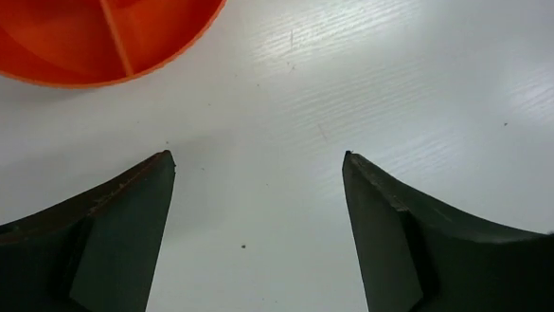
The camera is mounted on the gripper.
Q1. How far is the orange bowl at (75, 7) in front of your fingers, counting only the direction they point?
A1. 11.7 centimetres

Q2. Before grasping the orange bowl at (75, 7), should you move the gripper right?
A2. No

